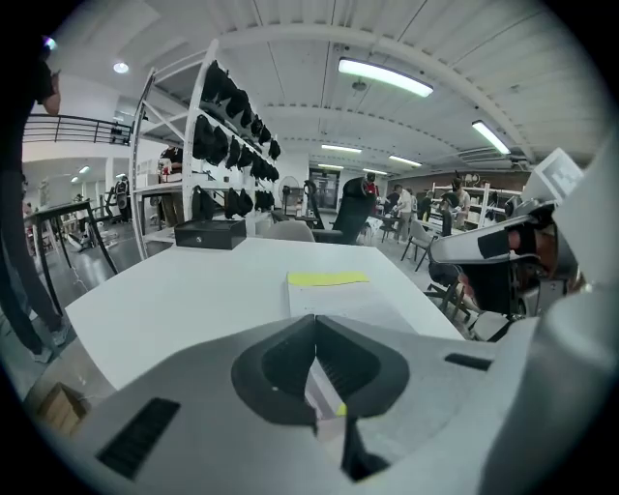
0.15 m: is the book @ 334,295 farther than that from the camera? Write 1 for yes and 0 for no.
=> 1
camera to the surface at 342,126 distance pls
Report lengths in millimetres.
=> Looks like 3028 mm.
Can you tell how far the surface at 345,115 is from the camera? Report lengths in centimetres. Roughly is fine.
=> Roughly 254 cm.
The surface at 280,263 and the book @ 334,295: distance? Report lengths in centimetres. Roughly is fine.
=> 19 cm
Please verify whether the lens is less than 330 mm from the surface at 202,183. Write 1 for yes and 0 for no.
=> 0
